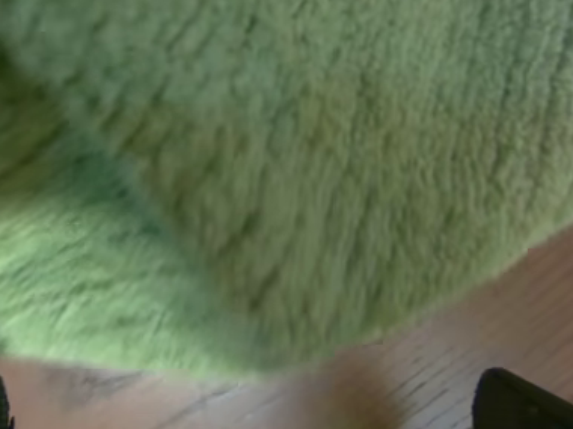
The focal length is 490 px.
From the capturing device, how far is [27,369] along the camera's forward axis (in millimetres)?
149

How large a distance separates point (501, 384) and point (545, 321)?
118mm

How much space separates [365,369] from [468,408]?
0.06m

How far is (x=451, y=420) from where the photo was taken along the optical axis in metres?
0.21

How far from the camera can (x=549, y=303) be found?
0.19 metres

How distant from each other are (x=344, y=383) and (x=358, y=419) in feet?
0.07

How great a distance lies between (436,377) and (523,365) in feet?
0.12

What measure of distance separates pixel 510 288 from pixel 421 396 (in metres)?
0.05

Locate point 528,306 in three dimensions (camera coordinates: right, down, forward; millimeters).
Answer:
(88, 34, 187)

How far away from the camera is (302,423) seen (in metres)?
0.19

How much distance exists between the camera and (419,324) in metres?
0.18

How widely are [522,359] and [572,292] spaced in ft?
0.10

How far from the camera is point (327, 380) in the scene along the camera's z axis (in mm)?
181

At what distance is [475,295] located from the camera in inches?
7.04

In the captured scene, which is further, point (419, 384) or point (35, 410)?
point (419, 384)

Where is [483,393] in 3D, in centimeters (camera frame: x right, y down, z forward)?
(3.7, 3.4, 9.7)

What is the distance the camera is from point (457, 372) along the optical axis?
0.19 meters

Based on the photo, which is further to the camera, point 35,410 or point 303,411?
point 303,411

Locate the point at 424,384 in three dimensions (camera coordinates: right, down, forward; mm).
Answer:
(53, 66, 193)

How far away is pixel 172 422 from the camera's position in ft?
0.57
